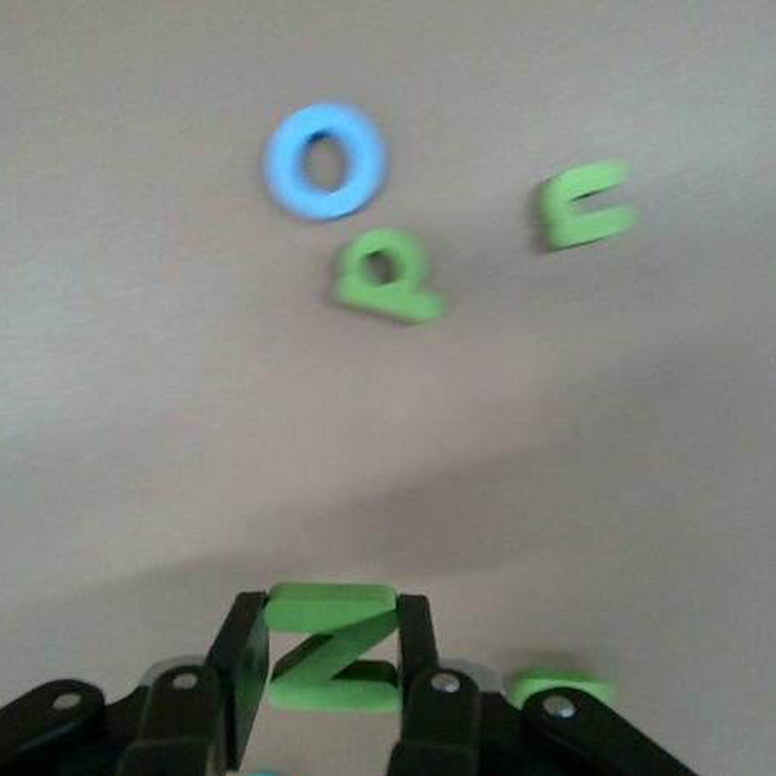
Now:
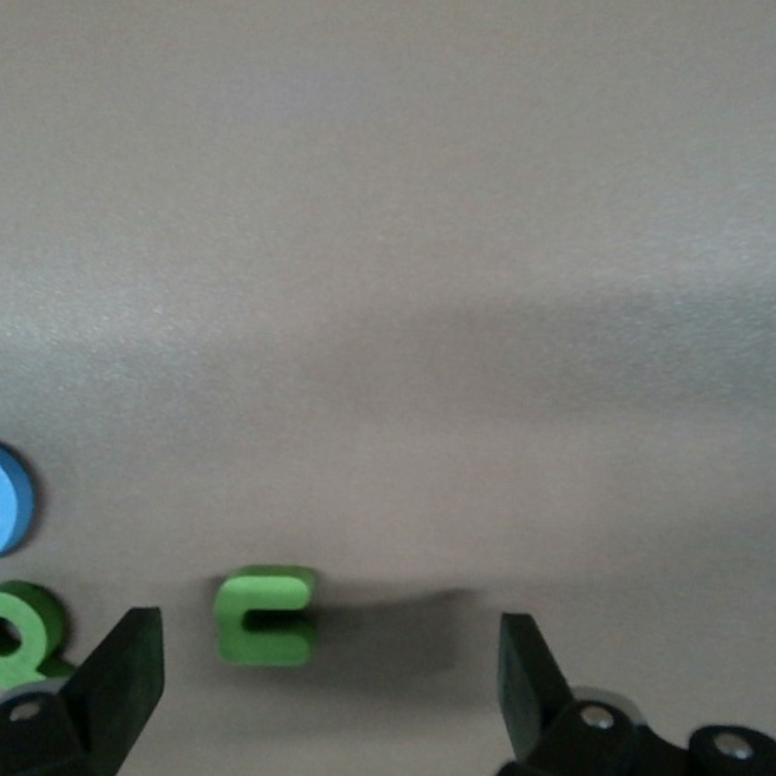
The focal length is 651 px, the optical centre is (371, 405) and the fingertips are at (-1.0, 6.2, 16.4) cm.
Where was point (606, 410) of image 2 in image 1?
out of view
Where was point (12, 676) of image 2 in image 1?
[398, 298]
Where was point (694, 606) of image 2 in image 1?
out of view
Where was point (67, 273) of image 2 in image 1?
out of view
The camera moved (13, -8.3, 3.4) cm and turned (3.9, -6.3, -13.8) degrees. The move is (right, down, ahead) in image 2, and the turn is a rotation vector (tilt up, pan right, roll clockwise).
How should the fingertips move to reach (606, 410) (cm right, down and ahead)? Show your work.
Match in image 1: out of view, so can't triangulate
Estimated depth ≈ 15.9 cm
Right of the camera = (x − centre x) × depth / focal length = (606 − 371) × 15.9 / 651 = 5.7 cm
Down from the camera = (y − centre y) × depth / focal length = (410 − 405) × 15.9 / 651 = 0.1 cm
Offset = (right, down, depth) − fingertips = (5.7, 0.1, 15.9) − (-1.0, 6.2, 16.4) = (6.7, -6.1, -0.5) cm
Between the fingers? no
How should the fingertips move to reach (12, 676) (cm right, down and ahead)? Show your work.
Match in image 1: (398, 298)
Lens distortion: small
With the camera's turn undone = (398, 298) rotated by (-3.9, 6.3, 13.8) degrees = (489, 360)
Shift in x = 489 − 12 = 477 px
Pixels from centre = 489 − 371 = 118 px
Depth = (focal length × move right − pixels from centre × move ahead) / shift = (651 × 13 − 118 × 3.4) / 477 = (8463 − 401.2) / 477 = 8061.8 / 477 = 16.9 cm
Right of the camera = (x − centre x) × depth / focal length = (12 − 371) × 16.9 / 651 = -9.3 cm
Down from the camera = (y − centre y) × depth / focal length = (676 − 405) × 16.9 / 651 = 7.0 cm
Offset = (right, down, depth) − fingertips = (-9.3, 7.0, 16.9) − (-1.0, 6.2, 16.4) = (-8.3, 0.8, 0.5) cm
Between the fingers? no
